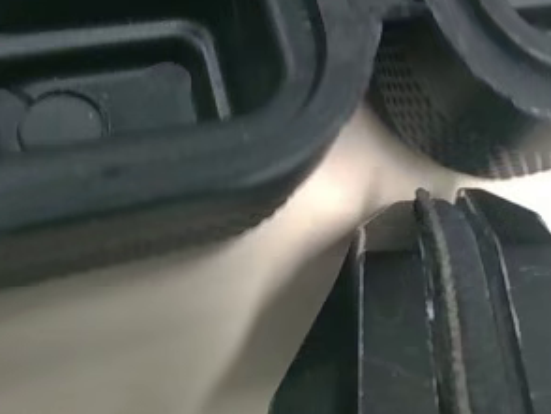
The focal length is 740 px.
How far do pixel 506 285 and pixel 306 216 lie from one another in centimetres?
3.3

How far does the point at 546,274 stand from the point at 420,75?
0.025 metres

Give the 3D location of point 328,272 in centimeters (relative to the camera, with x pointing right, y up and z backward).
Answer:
(0.7, -0.8, -9.5)

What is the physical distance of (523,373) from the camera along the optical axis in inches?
2.39

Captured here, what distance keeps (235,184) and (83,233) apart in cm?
1.3

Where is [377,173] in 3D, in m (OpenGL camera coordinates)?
(0.014, 0.005, -0.099)

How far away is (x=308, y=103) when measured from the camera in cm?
6.8

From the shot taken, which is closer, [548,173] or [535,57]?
[535,57]

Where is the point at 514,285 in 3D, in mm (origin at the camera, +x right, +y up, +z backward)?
(23, -8, -70)

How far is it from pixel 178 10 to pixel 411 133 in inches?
1.30

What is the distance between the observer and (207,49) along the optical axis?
0.090 meters

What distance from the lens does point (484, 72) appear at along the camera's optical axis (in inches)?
2.82

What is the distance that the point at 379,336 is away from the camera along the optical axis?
0.219 ft

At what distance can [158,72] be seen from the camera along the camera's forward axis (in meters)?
0.091

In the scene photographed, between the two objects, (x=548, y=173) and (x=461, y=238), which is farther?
(x=548, y=173)

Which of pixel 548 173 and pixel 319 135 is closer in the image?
pixel 319 135

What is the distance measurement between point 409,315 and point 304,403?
1.2 centimetres

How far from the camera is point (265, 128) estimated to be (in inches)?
2.63

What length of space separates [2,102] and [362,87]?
44 mm

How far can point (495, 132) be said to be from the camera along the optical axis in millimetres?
77

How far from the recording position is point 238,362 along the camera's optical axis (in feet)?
0.296
